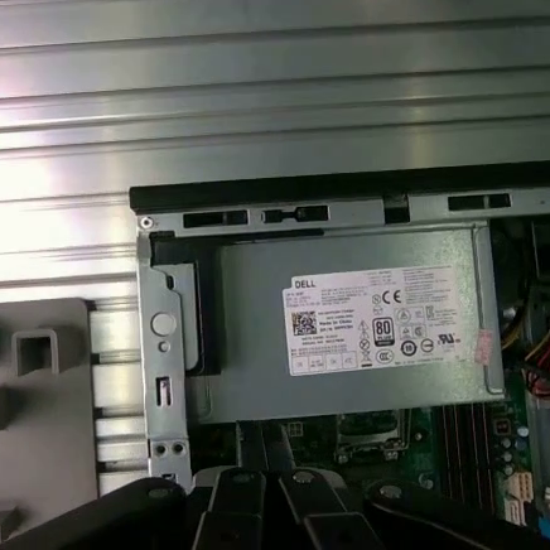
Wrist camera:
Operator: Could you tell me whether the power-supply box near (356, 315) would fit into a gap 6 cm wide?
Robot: no
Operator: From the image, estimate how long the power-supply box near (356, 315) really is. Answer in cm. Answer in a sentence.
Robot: The real-world length of the power-supply box near (356, 315) comes to approximately 12 cm.
